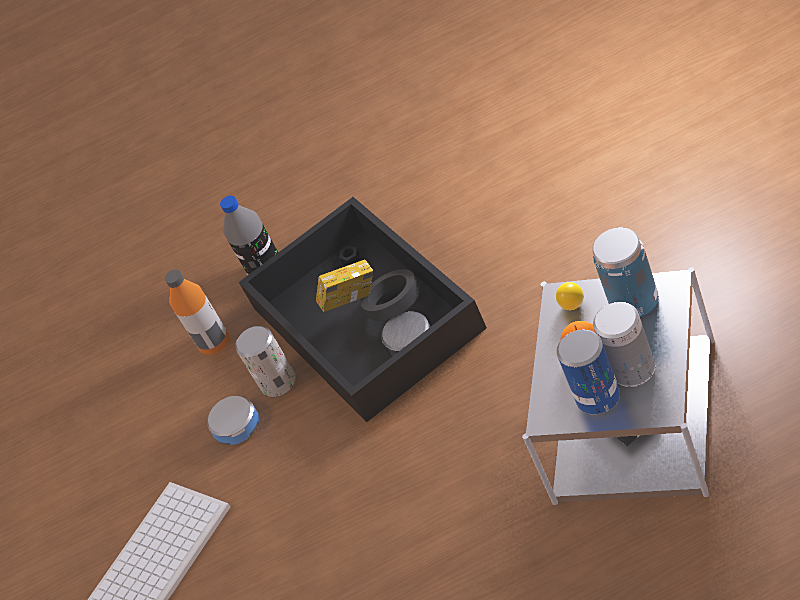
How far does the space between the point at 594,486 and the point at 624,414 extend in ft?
0.588

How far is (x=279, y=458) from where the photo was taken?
2810mm

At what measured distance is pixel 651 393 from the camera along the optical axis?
243.2 cm

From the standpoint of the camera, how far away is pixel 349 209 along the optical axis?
3048 mm

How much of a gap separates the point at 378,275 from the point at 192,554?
0.613m

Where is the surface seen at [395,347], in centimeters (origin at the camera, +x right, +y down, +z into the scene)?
(-0.8, 8.0, 283.6)

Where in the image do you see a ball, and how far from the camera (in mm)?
(569, 296), 2550 mm

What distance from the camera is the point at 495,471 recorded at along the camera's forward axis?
8.704 ft

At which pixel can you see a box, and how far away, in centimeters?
(344, 285), 287.0 centimeters

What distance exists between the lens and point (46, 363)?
3.138 metres

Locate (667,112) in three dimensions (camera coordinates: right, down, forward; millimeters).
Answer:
(482, -338, 3047)

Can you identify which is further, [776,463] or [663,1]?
[663,1]

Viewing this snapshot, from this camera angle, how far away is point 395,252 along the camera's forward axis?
2.997 metres

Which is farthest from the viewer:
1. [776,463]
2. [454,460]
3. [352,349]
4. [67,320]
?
[67,320]

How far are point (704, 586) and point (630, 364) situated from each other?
333mm

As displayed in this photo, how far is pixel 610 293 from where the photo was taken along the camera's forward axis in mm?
2497

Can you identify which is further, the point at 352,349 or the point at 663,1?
the point at 663,1

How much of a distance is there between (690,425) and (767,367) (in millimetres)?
160

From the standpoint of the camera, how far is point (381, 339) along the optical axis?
286.3cm
